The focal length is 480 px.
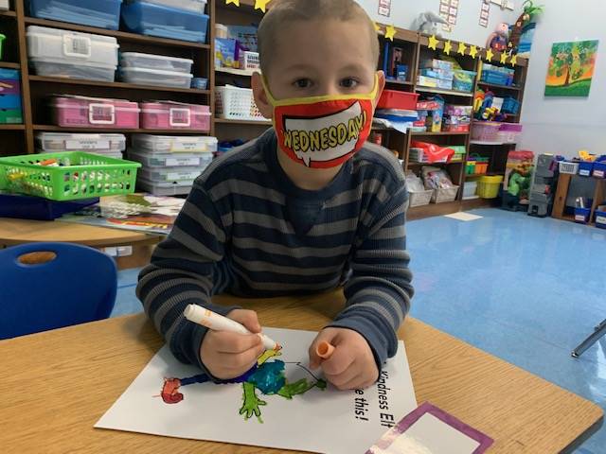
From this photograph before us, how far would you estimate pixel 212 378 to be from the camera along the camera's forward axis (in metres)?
0.58

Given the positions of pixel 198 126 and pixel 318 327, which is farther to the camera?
pixel 198 126

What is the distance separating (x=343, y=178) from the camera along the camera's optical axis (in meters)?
0.83

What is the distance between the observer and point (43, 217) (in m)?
1.39

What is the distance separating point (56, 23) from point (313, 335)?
7.29ft

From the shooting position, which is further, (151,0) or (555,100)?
(555,100)

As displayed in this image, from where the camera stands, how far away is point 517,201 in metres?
4.93

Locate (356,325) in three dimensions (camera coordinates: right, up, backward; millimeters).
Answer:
(70, -129, -628)

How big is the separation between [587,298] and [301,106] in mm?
2413

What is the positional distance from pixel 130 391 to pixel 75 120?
216cm

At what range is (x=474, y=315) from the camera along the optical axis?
7.41 feet

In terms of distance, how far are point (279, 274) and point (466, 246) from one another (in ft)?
9.31

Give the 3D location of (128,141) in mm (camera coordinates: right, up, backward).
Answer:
(-1019, 500, -2812)

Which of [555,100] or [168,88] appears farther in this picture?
[555,100]

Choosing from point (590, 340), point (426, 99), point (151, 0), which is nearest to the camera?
point (590, 340)

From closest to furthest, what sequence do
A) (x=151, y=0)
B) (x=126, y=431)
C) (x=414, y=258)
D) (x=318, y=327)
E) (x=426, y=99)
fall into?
1. (x=126, y=431)
2. (x=318, y=327)
3. (x=151, y=0)
4. (x=414, y=258)
5. (x=426, y=99)

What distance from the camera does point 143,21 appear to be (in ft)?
8.11

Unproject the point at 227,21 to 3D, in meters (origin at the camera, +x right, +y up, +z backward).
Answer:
(-0.49, 1.33, -3.12)

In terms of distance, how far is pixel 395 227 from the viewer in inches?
32.2

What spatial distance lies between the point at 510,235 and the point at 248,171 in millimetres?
3511

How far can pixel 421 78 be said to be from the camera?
13.2 feet

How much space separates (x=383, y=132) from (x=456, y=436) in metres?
3.91

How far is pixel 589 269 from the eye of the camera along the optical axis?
120 inches
